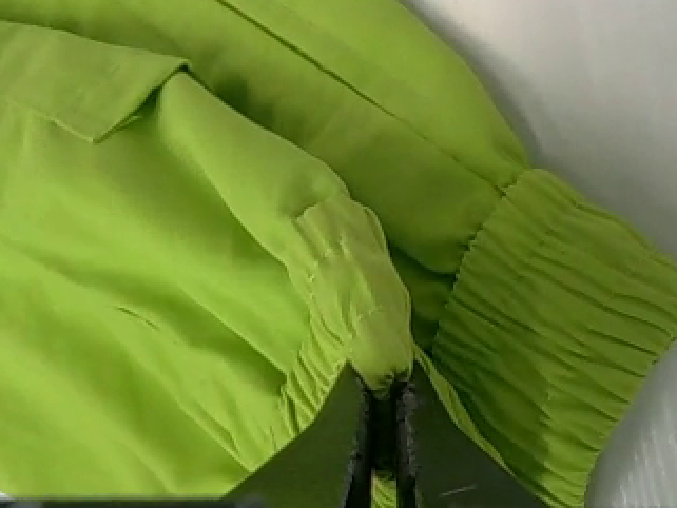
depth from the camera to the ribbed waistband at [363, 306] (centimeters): 17
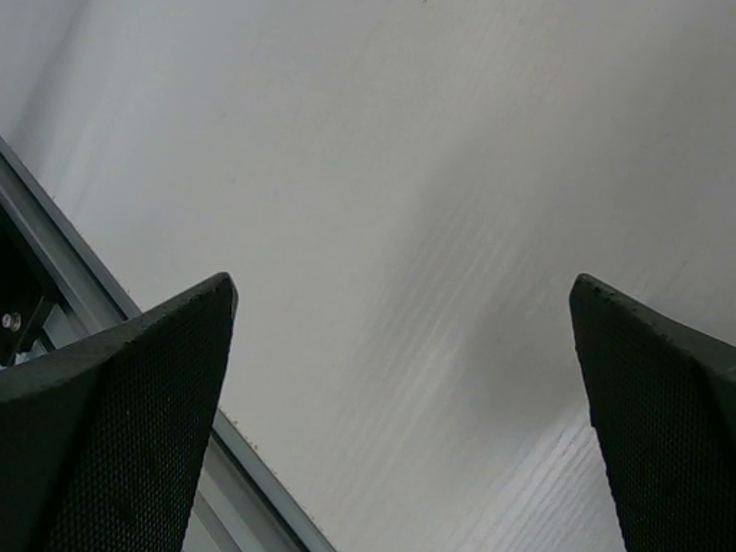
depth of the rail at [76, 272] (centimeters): 38
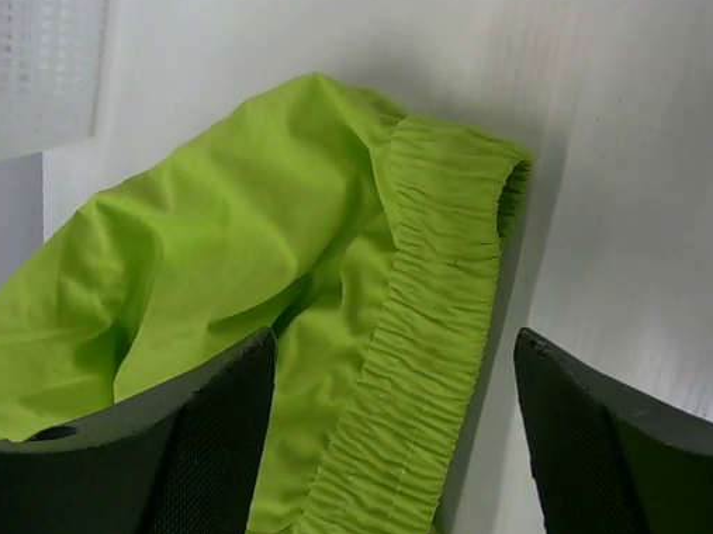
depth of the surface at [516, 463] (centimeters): 24
